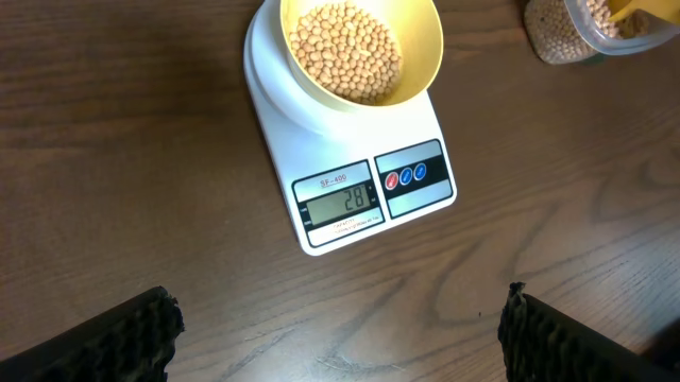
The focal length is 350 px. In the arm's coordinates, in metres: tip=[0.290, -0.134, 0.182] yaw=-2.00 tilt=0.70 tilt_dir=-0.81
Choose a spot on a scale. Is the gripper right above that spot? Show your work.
Scale: pixel (320, 159)
Spot straight below the gripper: (270, 275)
Error right in the image ≈ 0.032 m
Error up in the image ≈ 0.091 m
Image right, in the arm's axes = (cos(yaw), sin(yaw)) = (cos(-2.00), sin(-2.00)) = (-0.416, -0.909)
Image up, in the arm's axes = (-sin(yaw), cos(yaw)) = (0.909, -0.416)
Move = error right × image right + error up × image up = 0.032 × (-0.416, -0.909) + 0.091 × (0.909, -0.416) = (0.069, -0.067) m
New position = tip + move = (0.290, -0.134) + (0.069, -0.067) = (0.359, -0.201) m
Length of the move = √(0.069² + (-0.067)²) = 0.096 m
Lined up (within 0.02 m)? 0.096 ≥ 0.02, so no
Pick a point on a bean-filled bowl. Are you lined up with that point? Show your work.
Bean-filled bowl: pixel (425, 53)
Spot straight below the gripper: (270, 275)
Error right in the image ≈ 0.101 m
Error up in the image ≈ 0.169 m
Image right, in the arm's axes = (cos(yaw), sin(yaw)) = (cos(-2.00), sin(-2.00)) = (-0.416, -0.909)
Image up, in the arm's axes = (-sin(yaw), cos(yaw)) = (0.909, -0.416)
Move = error right × image right + error up × image up = 0.101 × (-0.416, -0.909) + 0.169 × (0.909, -0.416) = (0.112, -0.162) m
New position = tip + move = (0.290, -0.134) + (0.112, -0.162) = (0.402, -0.296) m
Length of the move = √(0.112² + (-0.162)²) = 0.197 m
Lined up (within 0.02 m)? 0.197 ≥ 0.02, so no
